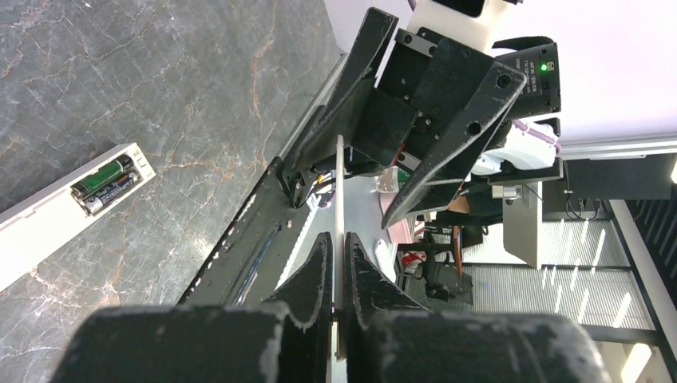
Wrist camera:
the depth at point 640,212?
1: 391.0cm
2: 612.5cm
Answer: 1
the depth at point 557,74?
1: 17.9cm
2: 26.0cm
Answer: 2
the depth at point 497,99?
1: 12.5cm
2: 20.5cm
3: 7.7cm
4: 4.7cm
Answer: 2
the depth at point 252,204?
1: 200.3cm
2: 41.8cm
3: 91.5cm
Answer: 2
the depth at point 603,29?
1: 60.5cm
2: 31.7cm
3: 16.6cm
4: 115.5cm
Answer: 1
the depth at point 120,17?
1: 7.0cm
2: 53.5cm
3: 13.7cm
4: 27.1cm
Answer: 4
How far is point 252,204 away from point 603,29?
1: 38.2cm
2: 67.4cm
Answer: 2
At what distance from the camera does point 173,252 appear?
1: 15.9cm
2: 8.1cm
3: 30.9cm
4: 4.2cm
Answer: 3
